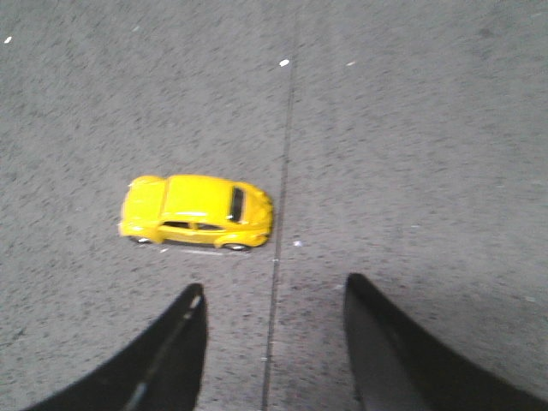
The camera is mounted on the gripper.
Prompt: Ignore everything else; how wide is the yellow beetle at pixel (x=217, y=211)? A rough figure will do.
Response: About 46 mm

Prompt: Estimate the distance between the camera and the yellow beetle at pixel (x=217, y=211). A rough figure will do.
Response: About 278 mm

Prompt: Next: overall length of the yellow beetle at pixel (x=217, y=211). A rough figure will do.
Response: About 106 mm

